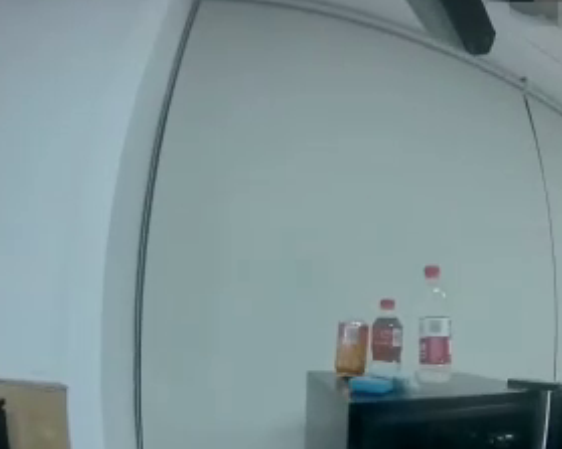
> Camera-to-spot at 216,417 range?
Its depth is about 78.7 centimeters.
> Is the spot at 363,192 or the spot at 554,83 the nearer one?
The spot at 363,192 is closer to the camera.
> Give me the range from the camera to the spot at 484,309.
About 95.3 centimeters from the camera.
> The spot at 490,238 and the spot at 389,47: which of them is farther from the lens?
The spot at 389,47 is deeper.
